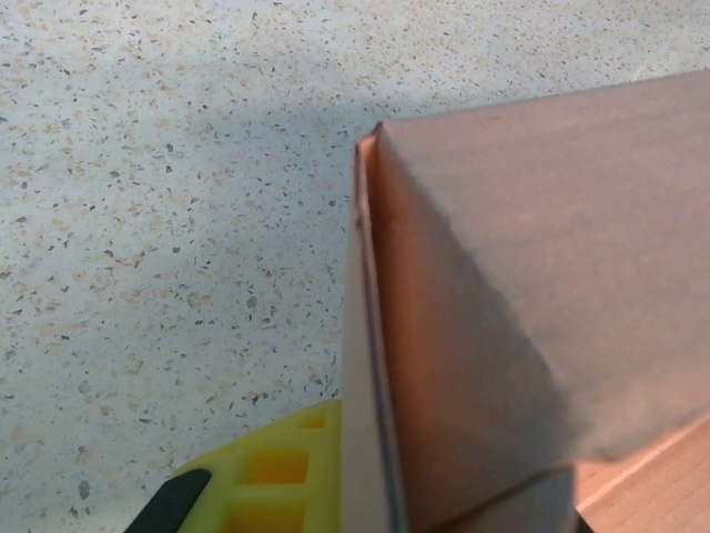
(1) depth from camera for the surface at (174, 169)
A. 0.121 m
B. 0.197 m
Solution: B.
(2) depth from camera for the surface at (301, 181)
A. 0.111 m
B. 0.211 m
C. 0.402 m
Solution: B.
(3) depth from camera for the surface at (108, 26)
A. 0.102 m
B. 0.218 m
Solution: B.
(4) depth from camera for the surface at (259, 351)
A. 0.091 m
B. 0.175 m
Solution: B.
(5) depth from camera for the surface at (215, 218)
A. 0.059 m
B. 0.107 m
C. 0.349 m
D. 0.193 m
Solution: D.
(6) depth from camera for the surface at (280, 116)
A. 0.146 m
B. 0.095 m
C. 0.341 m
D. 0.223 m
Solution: D.
